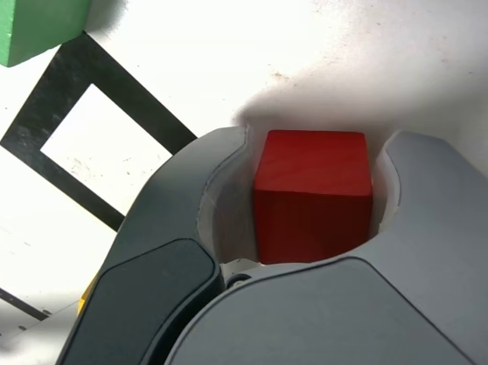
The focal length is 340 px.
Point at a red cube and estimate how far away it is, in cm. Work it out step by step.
Position in the image: (311, 189)
Edge pixels: (253, 196), (372, 196)
Apparent size = 372 - 253 = 119 px
Real size: about 3.8 cm
Depth = focal length * real size / apparent size = 340 * 3.8 / 119 = 10.9 cm
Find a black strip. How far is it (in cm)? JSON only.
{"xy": [20, 304], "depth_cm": 30.8}
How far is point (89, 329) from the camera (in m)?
0.06
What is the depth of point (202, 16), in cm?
12.5
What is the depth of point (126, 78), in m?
0.15
